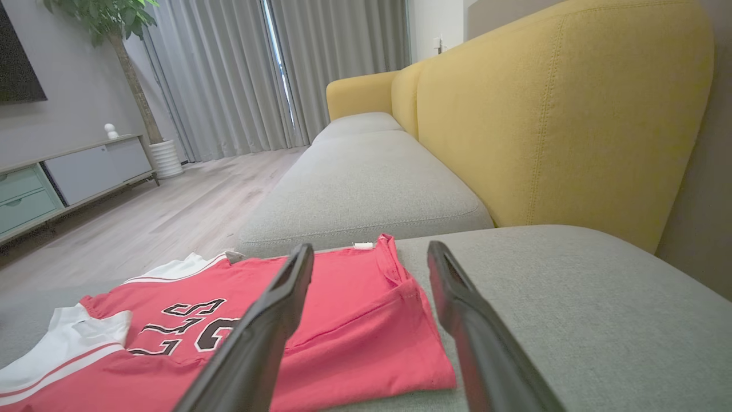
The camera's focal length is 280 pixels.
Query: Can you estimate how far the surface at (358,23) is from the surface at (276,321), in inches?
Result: 144.3 inches
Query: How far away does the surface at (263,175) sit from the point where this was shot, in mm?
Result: 2442 millimetres
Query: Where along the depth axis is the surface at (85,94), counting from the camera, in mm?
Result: 2320 millimetres
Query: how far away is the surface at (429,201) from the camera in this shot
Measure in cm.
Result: 59.9 centimetres
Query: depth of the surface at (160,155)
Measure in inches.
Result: 109.6 inches
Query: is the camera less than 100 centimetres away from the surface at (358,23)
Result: no
